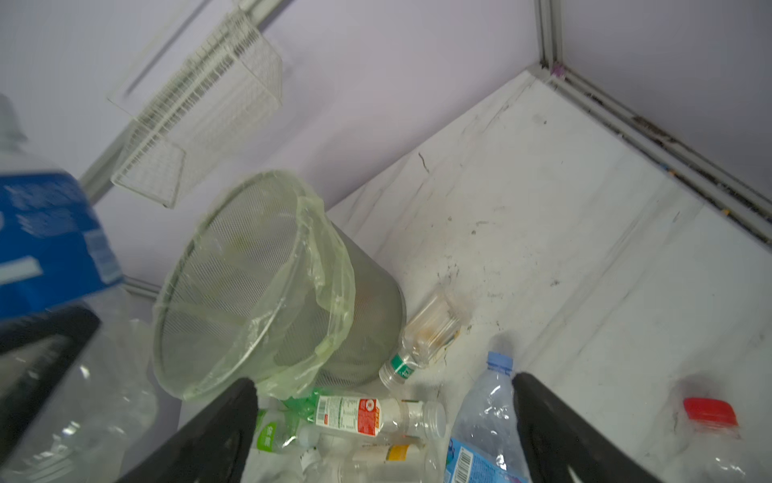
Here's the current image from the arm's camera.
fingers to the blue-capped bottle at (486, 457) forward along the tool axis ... 10.6 centimeters
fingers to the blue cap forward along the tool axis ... 17.7 centimeters
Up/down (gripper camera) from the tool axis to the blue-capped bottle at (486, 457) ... Down
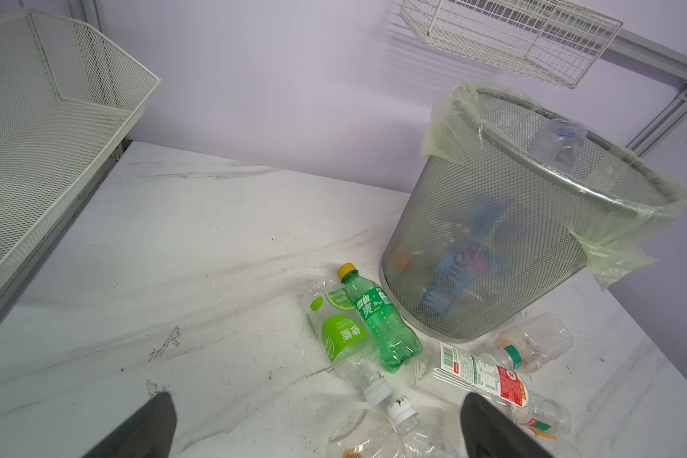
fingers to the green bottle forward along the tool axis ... 21.7 centimeters
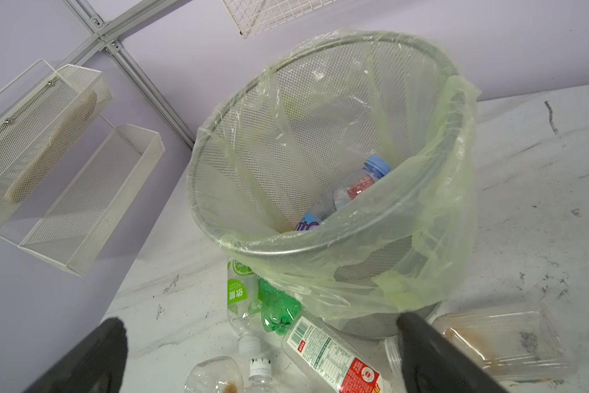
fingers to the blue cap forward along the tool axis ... 27.7 centimeters
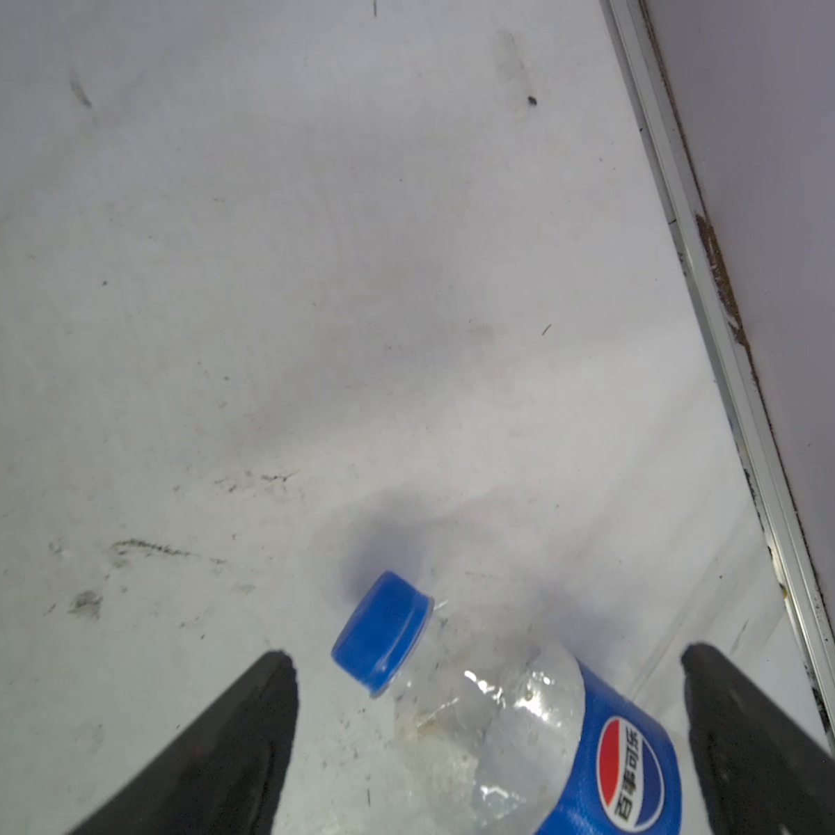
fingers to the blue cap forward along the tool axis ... 3.6 centimeters
